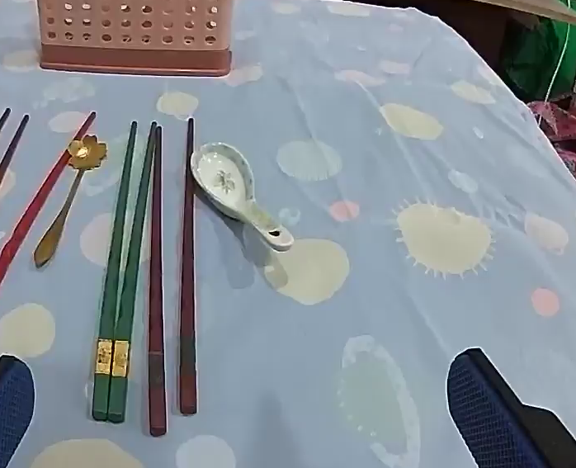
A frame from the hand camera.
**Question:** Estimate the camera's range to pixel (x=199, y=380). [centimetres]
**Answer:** 22.3

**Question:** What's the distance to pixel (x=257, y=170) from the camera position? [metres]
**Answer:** 0.343

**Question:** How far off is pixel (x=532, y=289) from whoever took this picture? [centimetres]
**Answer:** 28.8

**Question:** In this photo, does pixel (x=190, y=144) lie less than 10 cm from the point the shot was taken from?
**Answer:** No.

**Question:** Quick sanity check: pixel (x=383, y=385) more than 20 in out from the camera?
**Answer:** No.

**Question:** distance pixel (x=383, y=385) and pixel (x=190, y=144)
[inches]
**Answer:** 8.5

